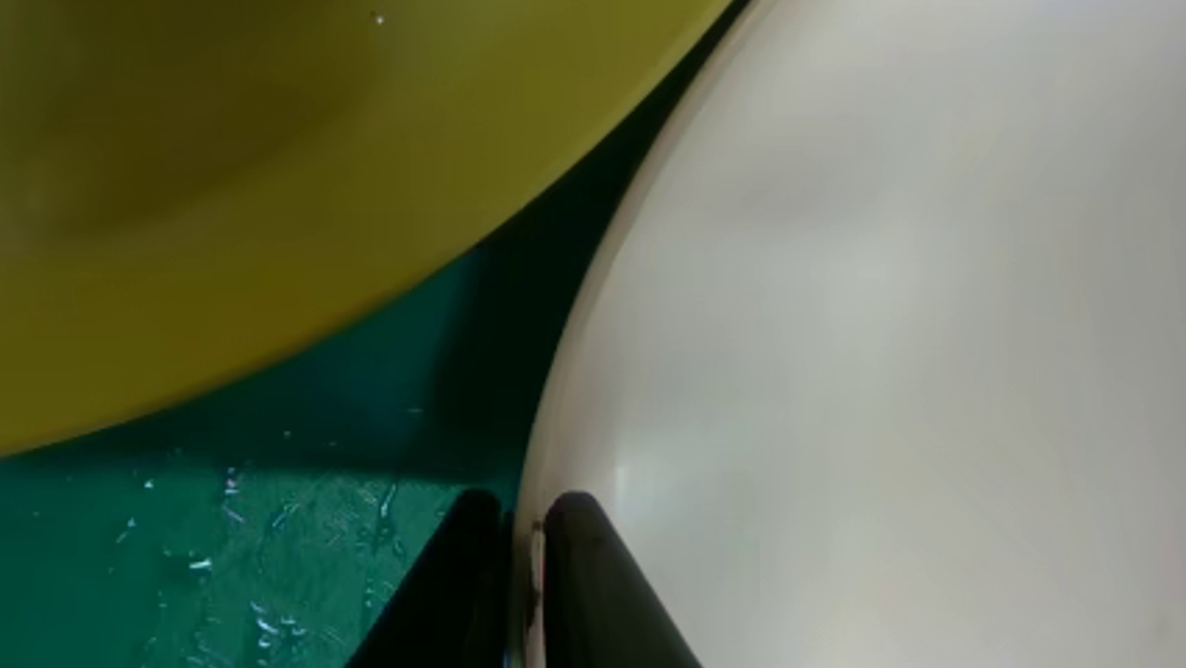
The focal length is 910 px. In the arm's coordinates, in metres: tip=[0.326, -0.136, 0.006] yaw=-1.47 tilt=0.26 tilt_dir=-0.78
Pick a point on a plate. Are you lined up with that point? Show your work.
Plate: pixel (978, 416)
Spot straight below the gripper: (514, 520)
Gap right in the picture ~ 0.064 m
Gap up in the picture ~ 0.000 m
Picture right, in the arm's axes = (cos(yaw), sin(yaw)) = (cos(-1.47), sin(-1.47)) = (0.101, -0.995)
Picture up, in the arm's axes = (-sin(yaw), cos(yaw)) = (0.995, 0.101)
Move = gap right * picture right + gap up * picture up = 0.064 * (0.101, -0.995) + 0.000 * (0.995, 0.101) = (0.006, -0.064) m
New position = tip + move = (0.326, -0.136) + (0.006, -0.064) = (0.332, -0.200) m
Distance to move = sqrt(0.006**2 + (-0.064)**2) = 0.064 m
Lined up (within 0.02 m)? 0.064 >= 0.02, so no
